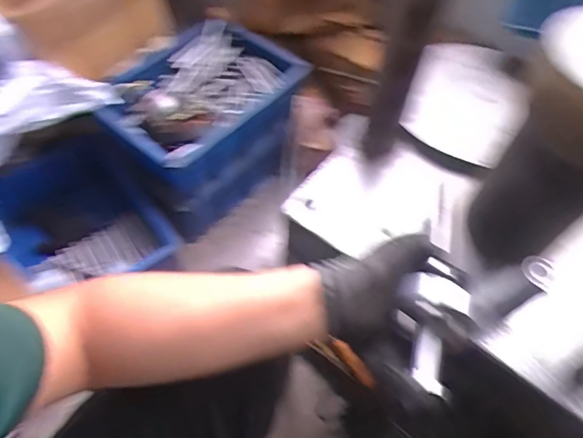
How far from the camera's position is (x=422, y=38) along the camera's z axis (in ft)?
1.63

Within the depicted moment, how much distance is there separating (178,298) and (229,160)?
1.911 feet

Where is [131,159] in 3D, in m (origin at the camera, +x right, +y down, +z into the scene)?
(-0.363, -0.135, 0.989)

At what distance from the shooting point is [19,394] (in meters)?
0.31

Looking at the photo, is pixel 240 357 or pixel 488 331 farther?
pixel 488 331

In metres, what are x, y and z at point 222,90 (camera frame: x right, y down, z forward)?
(-0.158, -0.295, 0.997)

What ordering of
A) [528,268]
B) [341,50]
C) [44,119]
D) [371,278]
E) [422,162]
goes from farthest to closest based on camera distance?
[341,50], [44,119], [422,162], [528,268], [371,278]

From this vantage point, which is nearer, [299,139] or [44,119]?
[44,119]

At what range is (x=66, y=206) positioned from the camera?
3.479 feet

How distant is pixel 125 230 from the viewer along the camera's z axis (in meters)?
1.04

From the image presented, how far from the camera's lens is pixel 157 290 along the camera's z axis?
41.4 cm

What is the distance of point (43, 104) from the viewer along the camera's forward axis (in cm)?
80.2

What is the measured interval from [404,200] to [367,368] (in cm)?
37.7

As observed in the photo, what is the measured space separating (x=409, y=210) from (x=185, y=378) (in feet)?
1.35

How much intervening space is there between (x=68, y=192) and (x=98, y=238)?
17.5 centimetres

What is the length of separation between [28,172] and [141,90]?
375mm

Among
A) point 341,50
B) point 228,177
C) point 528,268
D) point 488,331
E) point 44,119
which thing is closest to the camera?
point 528,268

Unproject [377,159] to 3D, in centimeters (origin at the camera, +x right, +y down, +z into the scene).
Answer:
(13.0, -8.9, 65.6)

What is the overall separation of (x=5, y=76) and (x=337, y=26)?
0.74m

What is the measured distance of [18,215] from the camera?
1.05 m

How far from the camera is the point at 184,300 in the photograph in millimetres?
413

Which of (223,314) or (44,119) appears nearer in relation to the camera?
(223,314)

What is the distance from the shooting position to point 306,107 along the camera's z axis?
1075 mm
